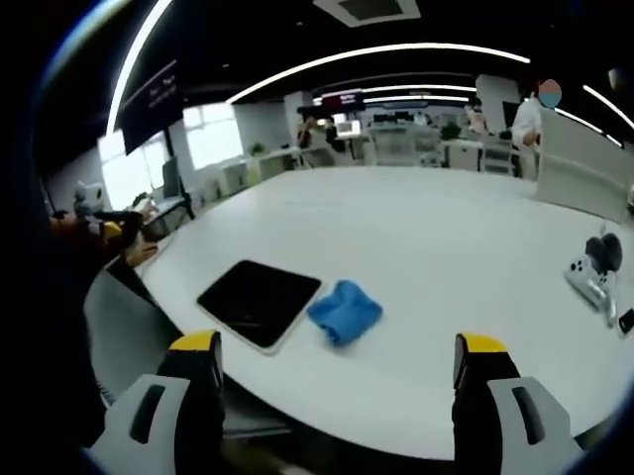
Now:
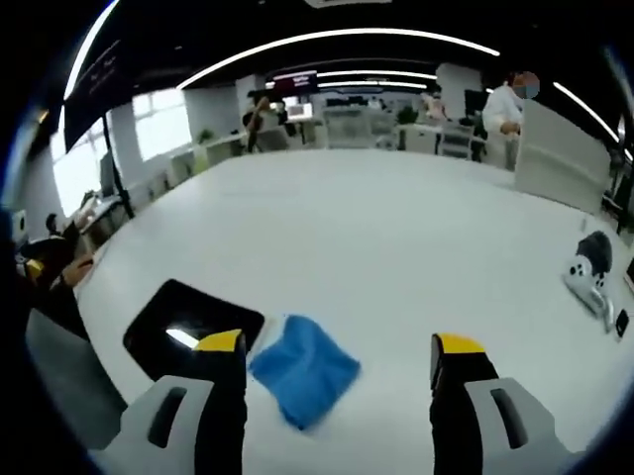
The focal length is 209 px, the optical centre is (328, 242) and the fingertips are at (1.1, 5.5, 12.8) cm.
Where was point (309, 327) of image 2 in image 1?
[351, 287]
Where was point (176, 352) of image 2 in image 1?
[249, 306]
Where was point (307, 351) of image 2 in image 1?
[347, 301]
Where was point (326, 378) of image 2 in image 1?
[359, 317]
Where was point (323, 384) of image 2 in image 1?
[356, 318]
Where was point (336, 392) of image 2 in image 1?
[365, 325]
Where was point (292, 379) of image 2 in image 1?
[336, 314]
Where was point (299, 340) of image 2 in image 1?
[343, 295]
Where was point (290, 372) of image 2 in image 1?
[334, 313]
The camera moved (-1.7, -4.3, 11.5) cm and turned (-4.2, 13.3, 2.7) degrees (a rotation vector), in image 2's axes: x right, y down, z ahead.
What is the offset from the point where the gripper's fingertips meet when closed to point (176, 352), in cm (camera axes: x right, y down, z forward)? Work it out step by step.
Same point in image 1: (249, 306)
Lens distortion: too large to triangulate
Depth ~ 18.0 cm
Right of the camera ~ -18.6 cm
Down from the camera ~ 13.7 cm
From the fingertips = (right, down, depth) - fingertips = (-18.6, 13.7, 18.0) - (1.1, 5.5, 12.8) = (-19.7, 8.2, 5.2) cm
Between the fingers? no
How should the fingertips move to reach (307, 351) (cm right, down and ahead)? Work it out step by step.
Same point in image 1: (347, 301)
Lens distortion: too large to triangulate
Depth ~ 18.3 cm
Right of the camera ~ -2.0 cm
Down from the camera ~ 10.6 cm
From the fingertips = (right, down, depth) - fingertips = (-2.0, 10.6, 18.3) - (1.1, 5.5, 12.8) = (-3.1, 5.1, 5.5) cm
Between the fingers? no
